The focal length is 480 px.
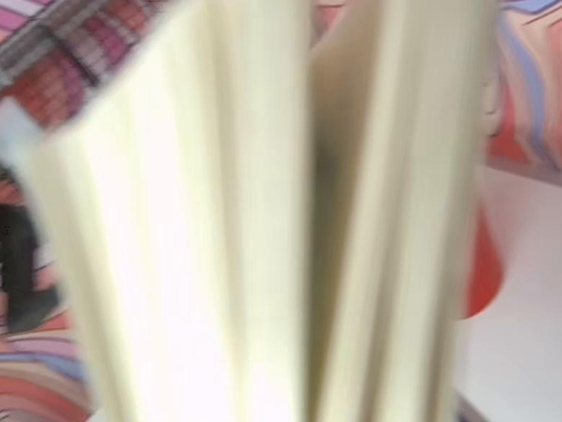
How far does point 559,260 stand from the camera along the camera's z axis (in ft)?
1.546

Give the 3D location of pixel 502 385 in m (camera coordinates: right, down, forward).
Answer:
(0.201, 0.147, 0.415)

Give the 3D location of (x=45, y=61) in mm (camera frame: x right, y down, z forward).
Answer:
(-270, -159, 588)

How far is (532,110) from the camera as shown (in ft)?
1.813

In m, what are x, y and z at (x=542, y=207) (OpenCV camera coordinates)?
(0.295, -0.003, 0.526)

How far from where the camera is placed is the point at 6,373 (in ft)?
2.208

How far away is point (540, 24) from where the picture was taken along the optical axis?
48.2cm

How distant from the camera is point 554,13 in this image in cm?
46.4

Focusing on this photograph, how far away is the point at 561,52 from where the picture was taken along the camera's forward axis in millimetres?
481

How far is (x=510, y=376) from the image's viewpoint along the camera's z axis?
0.417 metres

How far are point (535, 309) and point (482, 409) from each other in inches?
4.27

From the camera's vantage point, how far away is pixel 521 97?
1.823 feet

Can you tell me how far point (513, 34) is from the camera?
1.682ft
